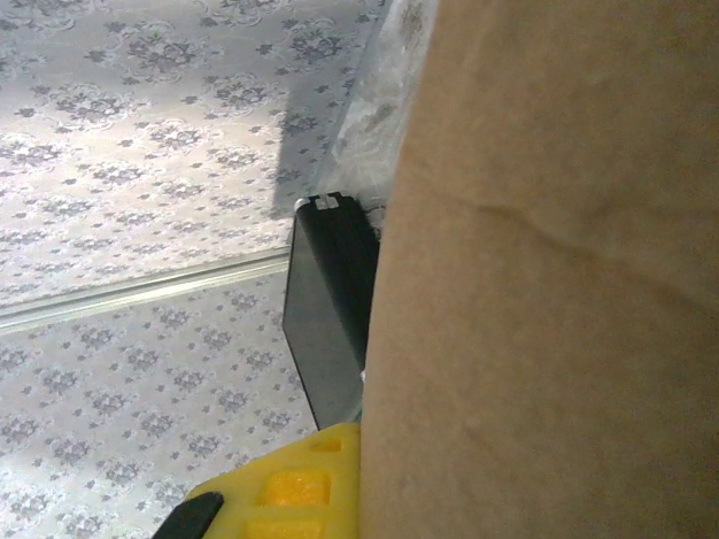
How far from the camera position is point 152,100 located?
39.9 cm

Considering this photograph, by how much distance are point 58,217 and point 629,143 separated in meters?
0.622

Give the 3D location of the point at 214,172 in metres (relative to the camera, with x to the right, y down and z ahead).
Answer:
(-0.178, -0.118, 0.548)

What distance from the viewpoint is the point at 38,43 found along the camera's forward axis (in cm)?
31.3

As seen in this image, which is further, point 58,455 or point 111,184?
point 58,455

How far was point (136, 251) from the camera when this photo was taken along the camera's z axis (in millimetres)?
693

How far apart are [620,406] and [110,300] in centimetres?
88.2

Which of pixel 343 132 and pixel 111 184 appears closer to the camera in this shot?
pixel 343 132

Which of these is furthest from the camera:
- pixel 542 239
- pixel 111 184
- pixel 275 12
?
pixel 111 184

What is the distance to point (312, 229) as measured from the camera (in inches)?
17.31

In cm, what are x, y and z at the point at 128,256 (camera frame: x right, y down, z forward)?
(-36.3, -2.0, 70.1)

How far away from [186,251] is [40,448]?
0.387 meters

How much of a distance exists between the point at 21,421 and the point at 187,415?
0.827 ft

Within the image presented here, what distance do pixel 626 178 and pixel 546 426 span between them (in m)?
0.029

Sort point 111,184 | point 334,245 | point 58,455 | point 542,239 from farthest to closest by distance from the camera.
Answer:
point 58,455 → point 111,184 → point 334,245 → point 542,239

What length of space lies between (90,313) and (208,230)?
289mm

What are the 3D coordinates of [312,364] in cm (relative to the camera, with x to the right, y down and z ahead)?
(-5.7, 11.6, 54.6)

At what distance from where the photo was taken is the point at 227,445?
0.785 m

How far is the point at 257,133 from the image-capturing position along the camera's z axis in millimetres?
497

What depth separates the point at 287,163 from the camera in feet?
1.907

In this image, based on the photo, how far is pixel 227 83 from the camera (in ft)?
1.340

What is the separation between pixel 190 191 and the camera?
57.2cm

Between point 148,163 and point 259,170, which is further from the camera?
point 259,170
